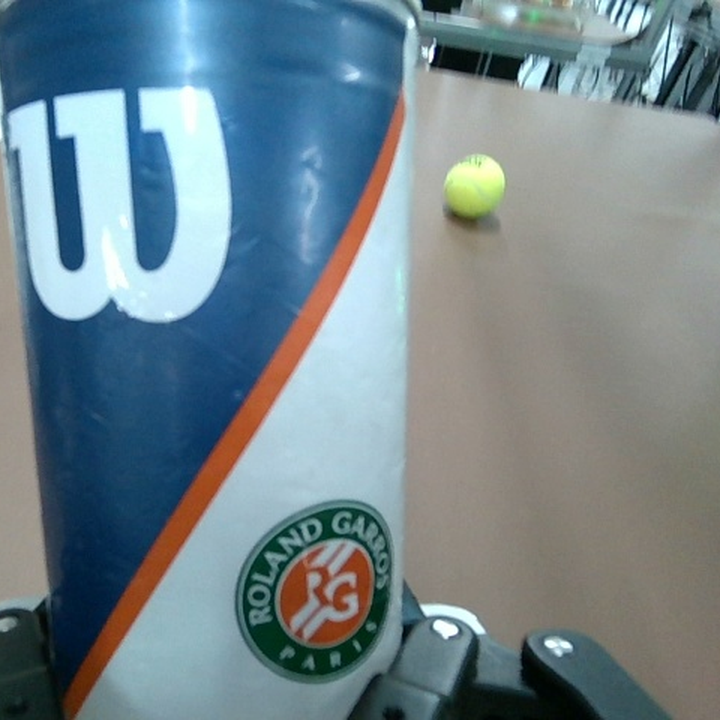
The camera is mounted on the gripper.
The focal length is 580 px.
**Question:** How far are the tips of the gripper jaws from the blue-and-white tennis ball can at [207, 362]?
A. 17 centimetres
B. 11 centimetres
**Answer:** B

